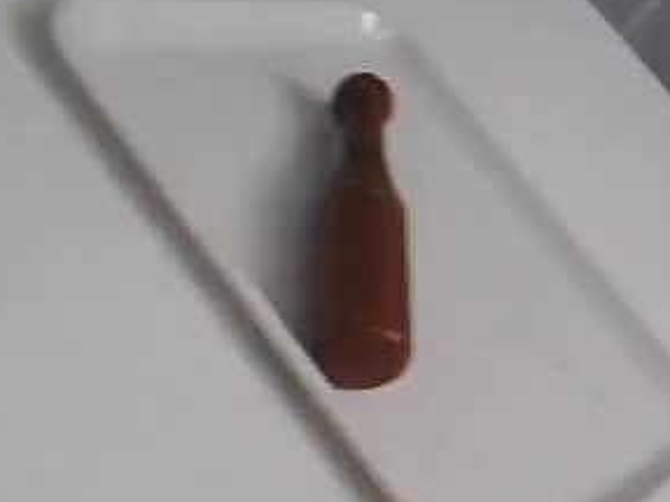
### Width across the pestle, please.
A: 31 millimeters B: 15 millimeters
A

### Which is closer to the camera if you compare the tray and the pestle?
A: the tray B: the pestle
B

